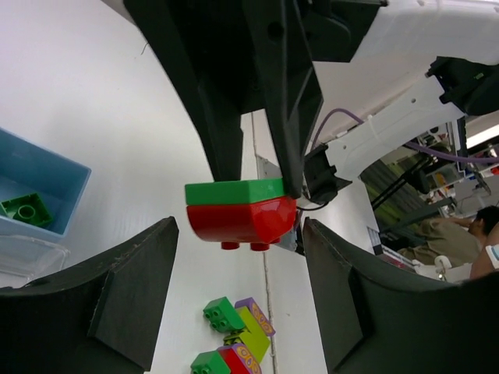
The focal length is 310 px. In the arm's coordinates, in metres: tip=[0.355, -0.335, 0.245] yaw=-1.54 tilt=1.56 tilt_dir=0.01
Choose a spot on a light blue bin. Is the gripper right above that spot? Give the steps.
Light blue bin: at (39, 175)
Spot straight below the gripper: (238, 225)
Gap right in the picture ≈ -0.082 m
Gap up in the picture ≈ 0.116 m
Picture right, in the arm's axes = (cos(yaw), sin(yaw)) = (cos(-1.54), sin(-1.54)) = (0.031, -1.000)
Picture up, in the arm's axes = (-sin(yaw), cos(yaw)) = (1.000, 0.031)
Move = gap right × picture right + gap up × picture up = -0.082 × (0.031, -1.000) + 0.116 × (1.000, 0.031) = (0.113, 0.086) m
New position = tip + move = (0.355, -0.335) + (0.113, 0.086) = (0.468, -0.249) m
Distance to move = √(0.113² + 0.086²) = 0.142 m
Lined up (within 0.02 m)? 0.142 ≥ 0.02, so no
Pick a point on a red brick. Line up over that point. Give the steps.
Red brick: at (242, 222)
Spot straight below the gripper: (238, 225)
Gap right in the picture ≈ -0.013 m
Gap up in the picture ≈ -0.013 m
Picture right, in the arm's axes = (cos(yaw), sin(yaw)) = (cos(-1.54), sin(-1.54)) = (0.031, -1.000)
Picture up, in the arm's axes = (-sin(yaw), cos(yaw)) = (1.000, 0.031)
Move = gap right × picture right + gap up × picture up = -0.013 × (0.031, -1.000) + (-0.013) × (1.000, 0.031) = (-0.013, 0.013) m
New position = tip + move = (0.355, -0.335) + (-0.013, 0.013) = (0.342, -0.322) m
Distance to move = √((-0.013)² + 0.013²) = 0.018 m
Lined up before moving (within 0.02 m)? 0.018 < 0.02, so yes
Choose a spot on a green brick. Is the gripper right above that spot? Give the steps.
Green brick: at (26, 208)
Spot straight below the gripper: (238, 225)
Gap right in the picture ≈ -0.078 m
Gap up in the picture ≈ 0.083 m
Picture right, in the arm's axes = (cos(yaw), sin(yaw)) = (cos(-1.54), sin(-1.54)) = (0.031, -1.000)
Picture up, in the arm's axes = (-sin(yaw), cos(yaw)) = (1.000, 0.031)
Move = gap right × picture right + gap up × picture up = -0.078 × (0.031, -1.000) + 0.083 × (1.000, 0.031) = (0.081, 0.081) m
New position = tip + move = (0.355, -0.335) + (0.081, 0.081) = (0.436, -0.254) m
Distance to move = √(0.081² + 0.081²) = 0.115 m
Lined up (within 0.02 m)? 0.115 ≥ 0.02, so no
